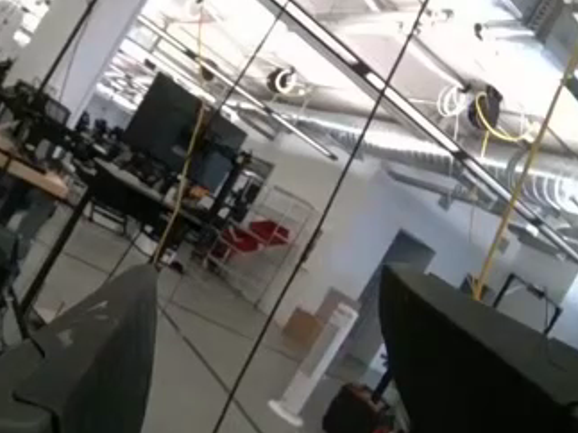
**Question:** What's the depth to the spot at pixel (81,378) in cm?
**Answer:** roughly 6 cm

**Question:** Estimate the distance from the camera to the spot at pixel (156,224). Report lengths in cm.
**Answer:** roughly 272 cm

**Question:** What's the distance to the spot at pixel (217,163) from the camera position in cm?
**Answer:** roughly 284 cm

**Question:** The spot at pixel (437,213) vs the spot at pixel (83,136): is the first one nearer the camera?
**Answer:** nope

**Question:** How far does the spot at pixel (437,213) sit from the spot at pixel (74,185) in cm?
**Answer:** roughly 338 cm

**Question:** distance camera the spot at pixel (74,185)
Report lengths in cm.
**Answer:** roughly 249 cm

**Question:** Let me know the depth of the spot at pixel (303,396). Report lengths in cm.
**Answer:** roughly 399 cm

